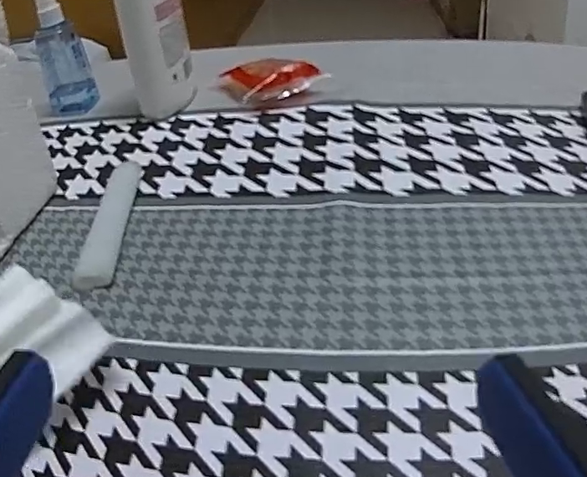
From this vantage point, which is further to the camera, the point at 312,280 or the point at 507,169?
the point at 507,169

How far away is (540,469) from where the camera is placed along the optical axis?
3.14 inches

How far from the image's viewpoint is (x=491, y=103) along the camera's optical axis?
382 mm

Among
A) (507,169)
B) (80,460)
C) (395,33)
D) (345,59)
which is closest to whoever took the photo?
(80,460)

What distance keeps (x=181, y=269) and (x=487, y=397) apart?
191 mm

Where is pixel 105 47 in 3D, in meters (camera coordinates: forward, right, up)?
(1.429, -0.577, 0.587)

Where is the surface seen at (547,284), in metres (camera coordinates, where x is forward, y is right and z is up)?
(0.233, 0.127, -0.024)

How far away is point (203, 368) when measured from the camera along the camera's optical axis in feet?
0.706

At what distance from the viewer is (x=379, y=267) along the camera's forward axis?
25.4 cm

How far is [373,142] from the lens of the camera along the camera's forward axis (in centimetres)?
34.4

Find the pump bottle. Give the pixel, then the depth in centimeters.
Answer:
(149, 17), 35.1 centimeters

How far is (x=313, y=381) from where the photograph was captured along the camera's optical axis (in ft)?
0.679

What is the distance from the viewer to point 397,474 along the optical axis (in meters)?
0.171

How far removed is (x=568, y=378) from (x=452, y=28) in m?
2.861

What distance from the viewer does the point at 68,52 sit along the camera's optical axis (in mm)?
408

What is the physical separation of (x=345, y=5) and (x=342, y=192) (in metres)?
3.371

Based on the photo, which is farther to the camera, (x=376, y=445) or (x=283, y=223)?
(x=283, y=223)

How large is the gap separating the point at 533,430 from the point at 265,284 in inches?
7.03
